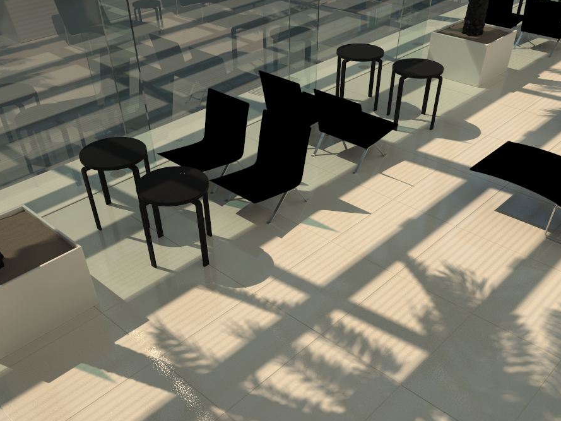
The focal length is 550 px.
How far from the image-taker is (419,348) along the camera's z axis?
451cm

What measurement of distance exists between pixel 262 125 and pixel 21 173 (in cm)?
263

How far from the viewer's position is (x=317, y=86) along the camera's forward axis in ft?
29.9

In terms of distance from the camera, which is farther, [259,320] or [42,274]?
[259,320]

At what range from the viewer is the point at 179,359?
4.42 m

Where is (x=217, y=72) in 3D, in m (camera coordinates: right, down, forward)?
(-0.81, -1.73, 7.48)

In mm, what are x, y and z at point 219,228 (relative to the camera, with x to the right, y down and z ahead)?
(-658, 203, 6039)

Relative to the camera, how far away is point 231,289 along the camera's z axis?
5180mm

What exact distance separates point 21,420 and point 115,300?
141cm

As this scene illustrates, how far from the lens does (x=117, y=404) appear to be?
4029 millimetres

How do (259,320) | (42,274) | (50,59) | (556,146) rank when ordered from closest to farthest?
(42,274)
(259,320)
(50,59)
(556,146)

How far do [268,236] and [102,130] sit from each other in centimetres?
228

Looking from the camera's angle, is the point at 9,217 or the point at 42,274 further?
the point at 9,217

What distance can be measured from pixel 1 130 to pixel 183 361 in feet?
10.0

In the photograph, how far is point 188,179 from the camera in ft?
17.6

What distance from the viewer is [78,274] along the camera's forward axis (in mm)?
4741

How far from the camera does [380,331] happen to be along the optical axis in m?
4.68

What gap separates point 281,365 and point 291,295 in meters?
0.88

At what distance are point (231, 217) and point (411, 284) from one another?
2.16 metres

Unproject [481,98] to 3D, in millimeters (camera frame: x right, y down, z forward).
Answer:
(3135, -1709, 9031)

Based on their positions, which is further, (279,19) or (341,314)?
(279,19)

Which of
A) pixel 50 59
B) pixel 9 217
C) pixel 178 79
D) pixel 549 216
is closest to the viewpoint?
pixel 9 217

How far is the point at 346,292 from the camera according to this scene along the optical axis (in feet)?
16.8
